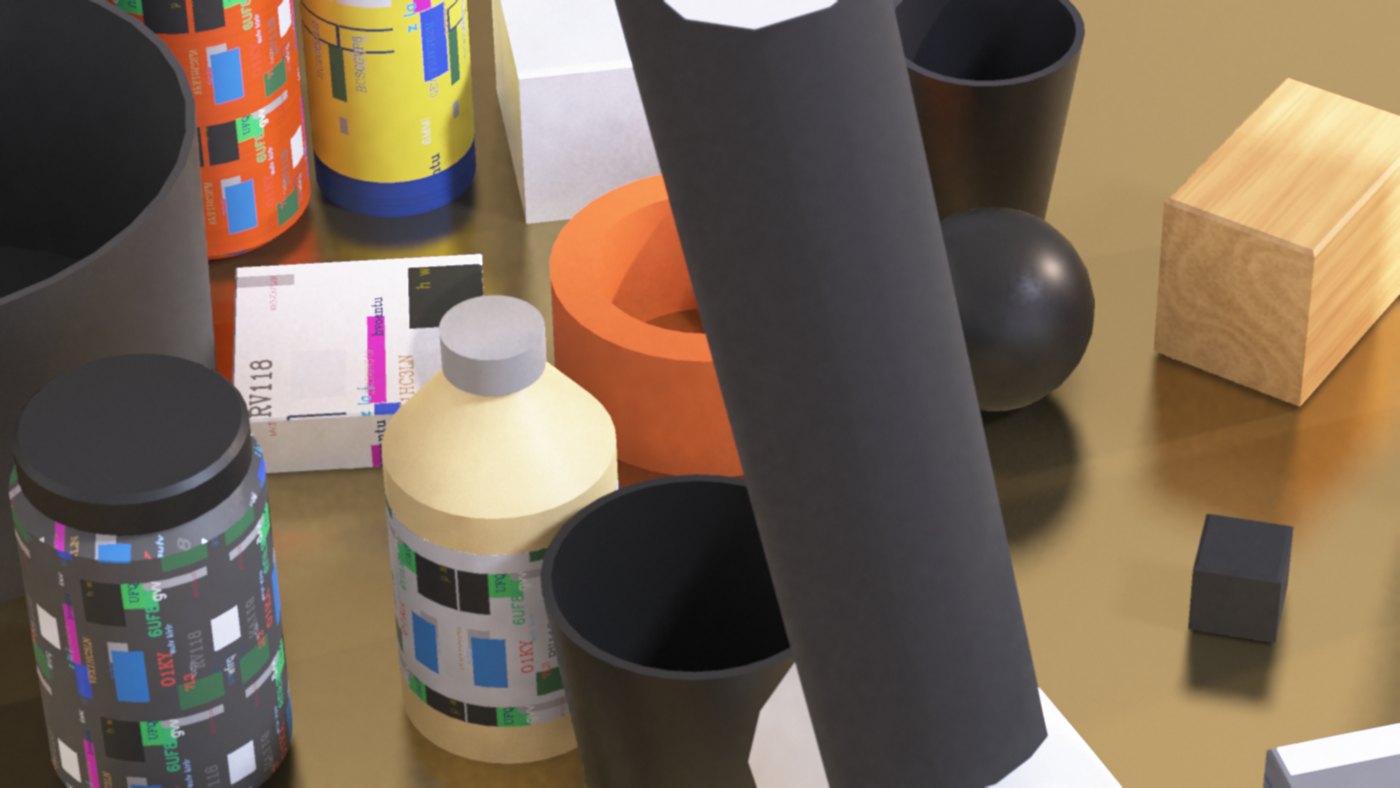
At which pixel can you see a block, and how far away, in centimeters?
(568, 104), 139.0 centimeters

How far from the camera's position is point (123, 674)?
1147 mm

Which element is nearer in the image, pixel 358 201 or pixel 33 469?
pixel 33 469

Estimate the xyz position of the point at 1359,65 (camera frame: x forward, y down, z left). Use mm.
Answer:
(1487, -121, -243)

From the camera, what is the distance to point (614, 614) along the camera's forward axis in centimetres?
116.8

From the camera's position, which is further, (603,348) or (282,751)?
(603,348)

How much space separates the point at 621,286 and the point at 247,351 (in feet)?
0.418

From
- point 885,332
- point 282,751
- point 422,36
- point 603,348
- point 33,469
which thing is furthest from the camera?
point 422,36

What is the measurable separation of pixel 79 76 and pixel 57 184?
5.0 centimetres

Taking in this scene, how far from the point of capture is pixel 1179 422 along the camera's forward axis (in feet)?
4.355

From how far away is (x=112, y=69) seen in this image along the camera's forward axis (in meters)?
1.335

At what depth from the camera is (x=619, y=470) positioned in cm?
131.3

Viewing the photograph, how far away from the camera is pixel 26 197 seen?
139.1cm

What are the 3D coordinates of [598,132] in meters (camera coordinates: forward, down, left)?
(1.399, -0.090, 0.035)

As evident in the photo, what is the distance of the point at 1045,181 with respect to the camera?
139.0 centimetres

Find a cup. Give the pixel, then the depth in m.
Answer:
(991, 119), 1.354 m

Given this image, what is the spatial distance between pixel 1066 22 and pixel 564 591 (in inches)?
13.51

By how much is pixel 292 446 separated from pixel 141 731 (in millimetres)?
170

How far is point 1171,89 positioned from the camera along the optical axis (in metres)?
1.477
